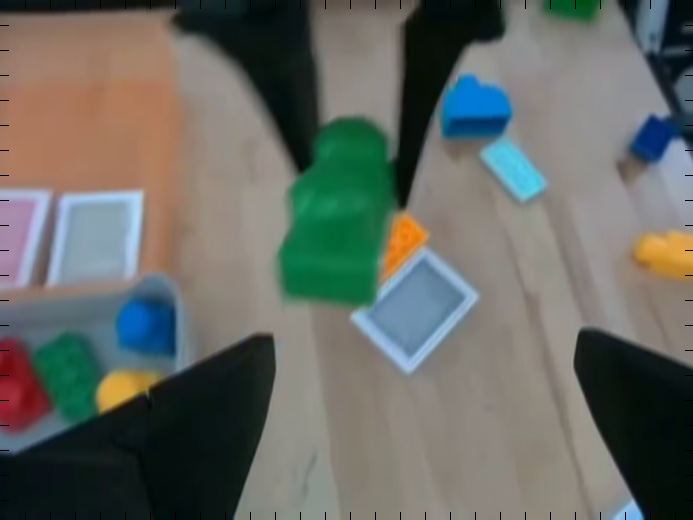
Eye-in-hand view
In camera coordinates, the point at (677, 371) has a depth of 8 cm.
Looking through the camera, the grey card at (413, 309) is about 38 cm away.
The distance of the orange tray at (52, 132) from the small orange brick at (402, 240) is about 34 cm.
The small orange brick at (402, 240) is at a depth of 40 cm.
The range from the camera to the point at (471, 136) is 46 cm.
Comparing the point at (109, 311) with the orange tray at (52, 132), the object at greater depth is the orange tray at (52, 132).
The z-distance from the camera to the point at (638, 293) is 41 cm.
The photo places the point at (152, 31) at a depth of 46 cm.
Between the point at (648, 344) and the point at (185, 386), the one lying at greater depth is the point at (648, 344).
